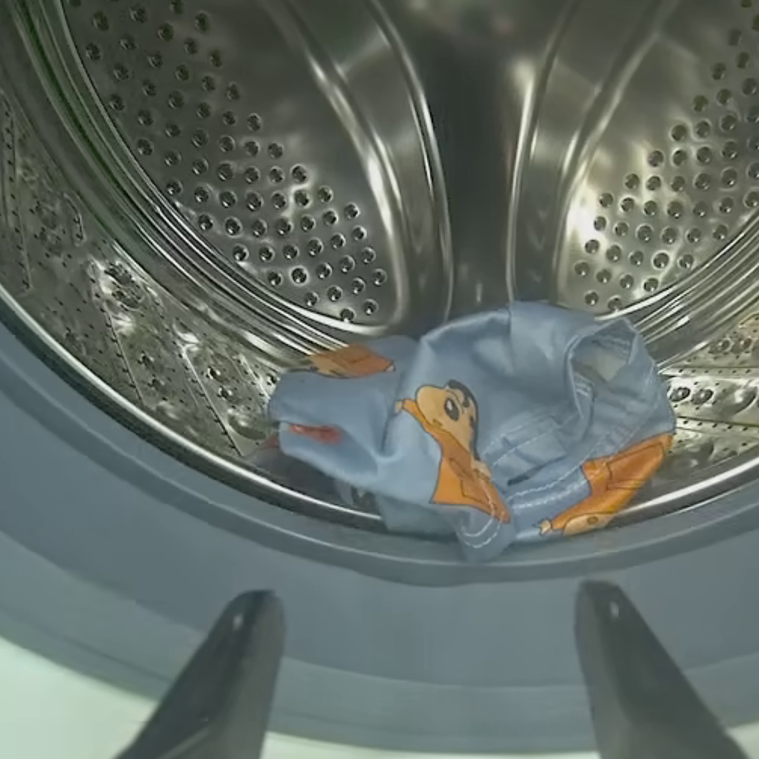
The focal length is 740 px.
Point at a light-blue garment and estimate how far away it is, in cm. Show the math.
Position in the image: (527, 384)
Opposite edges: (328, 476), (664, 387)
Size in pixels = √((664 - 328)² + (476 - 387)²) = 348 px
Real size ≈ 10.8 cm
Distance from the camera = focal length · real size / size in pixels = 740 · 10.8 / 348 = 23.0 cm
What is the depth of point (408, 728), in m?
0.186
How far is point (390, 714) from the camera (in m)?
0.184
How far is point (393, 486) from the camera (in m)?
0.204
